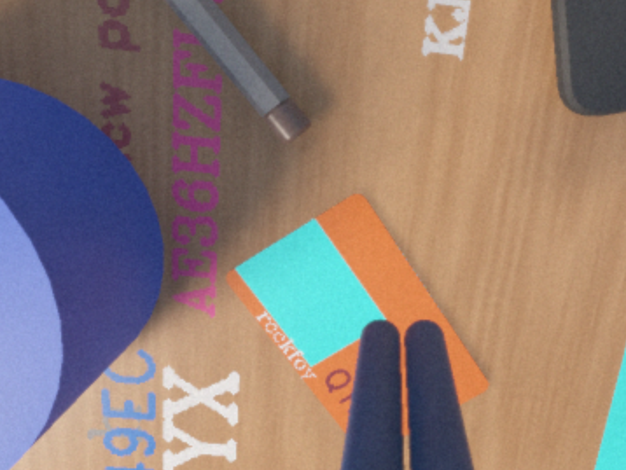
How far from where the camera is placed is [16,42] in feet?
0.47

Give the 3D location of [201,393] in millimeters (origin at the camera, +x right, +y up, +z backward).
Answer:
(-36, -55, -174)

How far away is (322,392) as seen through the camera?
0.17 meters

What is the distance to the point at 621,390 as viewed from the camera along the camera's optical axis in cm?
15.1

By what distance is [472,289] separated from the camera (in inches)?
5.80

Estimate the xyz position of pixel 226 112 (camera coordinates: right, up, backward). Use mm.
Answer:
(-25, 38, -140)

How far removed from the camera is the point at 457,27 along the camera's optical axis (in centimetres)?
12.1

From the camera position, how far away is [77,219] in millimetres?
122

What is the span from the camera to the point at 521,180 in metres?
0.13

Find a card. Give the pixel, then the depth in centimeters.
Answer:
(336, 297), 15.4 centimeters

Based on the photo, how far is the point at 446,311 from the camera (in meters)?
0.15
